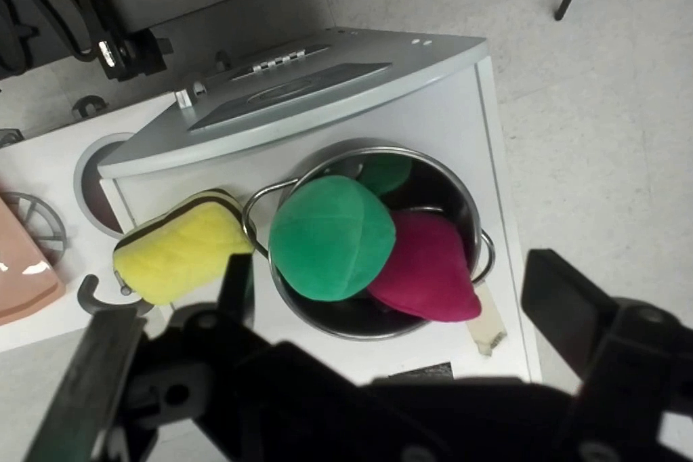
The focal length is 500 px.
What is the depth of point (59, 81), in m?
1.069
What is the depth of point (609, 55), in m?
1.036
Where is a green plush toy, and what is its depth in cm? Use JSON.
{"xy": [332, 238], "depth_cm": 23.5}
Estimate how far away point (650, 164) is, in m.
1.112
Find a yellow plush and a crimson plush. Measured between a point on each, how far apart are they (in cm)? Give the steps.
Yellow plush: at (183, 248), depth ~ 28.3 cm
Crimson plush: at (431, 266), depth ~ 26.7 cm
Difference in the image plane ~ 13.7 cm
Depth difference = 28.3 - 26.7 = 1.6 cm
Total distance = sqrt(difference in the image plane**2 + depth difference**2) = sqrt(13.7**2 + 1.6**2) = 13.8 cm
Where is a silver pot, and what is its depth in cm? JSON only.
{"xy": [437, 187], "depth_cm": 28.6}
